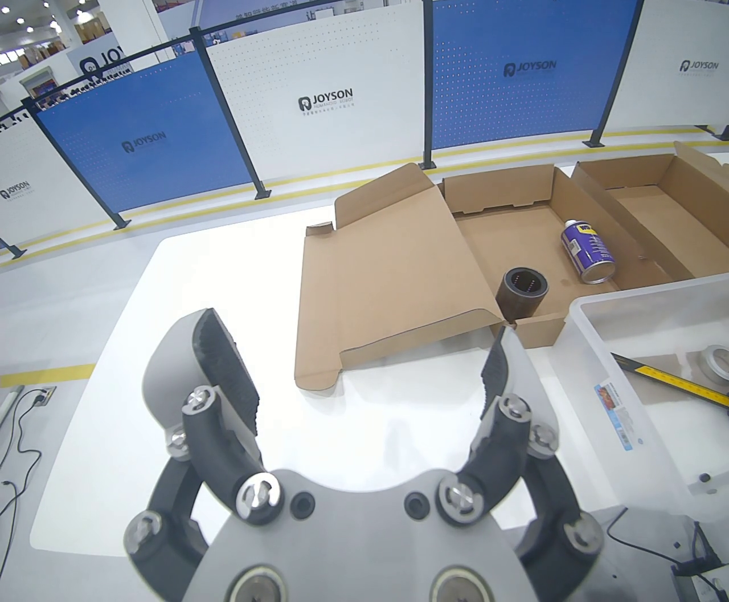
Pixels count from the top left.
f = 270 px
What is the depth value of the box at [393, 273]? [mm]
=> roughly 408 millimetres
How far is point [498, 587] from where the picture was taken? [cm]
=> roughly 4.5 centimetres
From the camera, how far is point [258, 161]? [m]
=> roughly 2.257 metres
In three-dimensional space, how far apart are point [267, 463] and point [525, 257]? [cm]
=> roughly 47.6 centimetres
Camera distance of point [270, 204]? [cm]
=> roughly 226.9 centimetres
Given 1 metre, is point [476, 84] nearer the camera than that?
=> no
